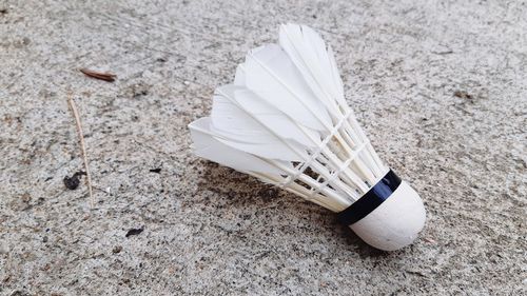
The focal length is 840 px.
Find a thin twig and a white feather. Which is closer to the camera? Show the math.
Thin twig: pixel (81, 145), depth ≈ 33.0 cm
White feather: pixel (227, 152), depth ≈ 29.2 cm
Depths: 29.2 < 33.0
Closer to the camera: white feather
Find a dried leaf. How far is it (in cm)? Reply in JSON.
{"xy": [99, 75], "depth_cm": 36.0}
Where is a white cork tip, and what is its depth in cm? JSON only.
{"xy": [393, 220], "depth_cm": 28.1}
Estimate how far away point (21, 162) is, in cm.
32.3
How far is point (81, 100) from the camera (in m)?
0.35
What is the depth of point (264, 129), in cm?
28.4
